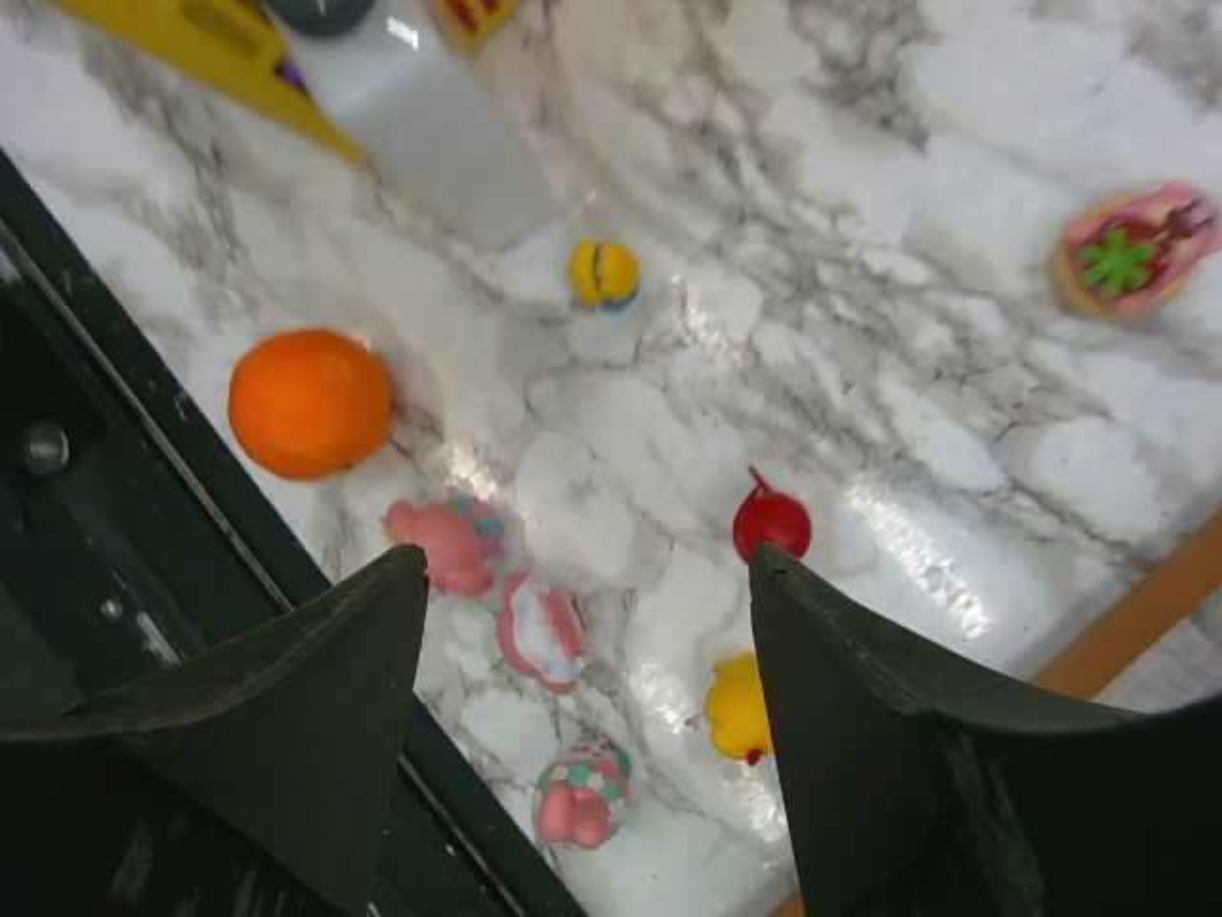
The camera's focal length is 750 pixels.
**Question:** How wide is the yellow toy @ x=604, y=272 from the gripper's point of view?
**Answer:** It measures about 3.1 cm.

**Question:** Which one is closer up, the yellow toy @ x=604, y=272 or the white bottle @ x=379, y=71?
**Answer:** The white bottle is the nearer one.

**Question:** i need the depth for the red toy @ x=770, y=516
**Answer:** Maybe 32.8 cm.

